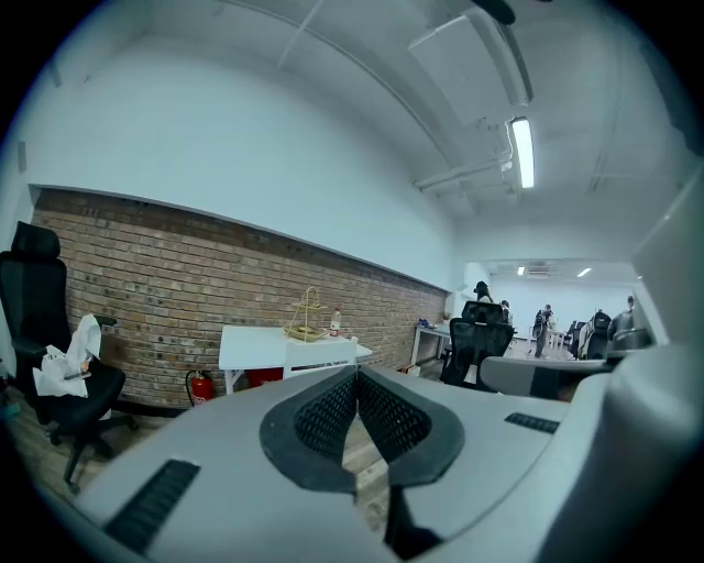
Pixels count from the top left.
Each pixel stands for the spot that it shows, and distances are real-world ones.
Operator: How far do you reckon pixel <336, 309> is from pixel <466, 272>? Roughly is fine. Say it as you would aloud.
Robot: three hundred twelve centimetres
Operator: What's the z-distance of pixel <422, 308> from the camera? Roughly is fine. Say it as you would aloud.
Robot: two hundred fifty-five centimetres
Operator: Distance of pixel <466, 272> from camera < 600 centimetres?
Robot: yes
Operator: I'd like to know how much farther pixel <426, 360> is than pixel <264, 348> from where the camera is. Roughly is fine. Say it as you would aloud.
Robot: one hundred ninety-eight centimetres
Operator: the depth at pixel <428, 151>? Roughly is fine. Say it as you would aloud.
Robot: one hundred seventy-six centimetres
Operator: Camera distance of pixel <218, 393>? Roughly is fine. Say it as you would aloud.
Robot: eighty-eight centimetres
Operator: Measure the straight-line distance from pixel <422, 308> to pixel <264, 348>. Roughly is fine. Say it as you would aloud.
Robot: two hundred thirty-seven centimetres
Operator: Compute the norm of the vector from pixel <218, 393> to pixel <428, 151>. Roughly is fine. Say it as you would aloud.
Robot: three hundred thirty-five centimetres
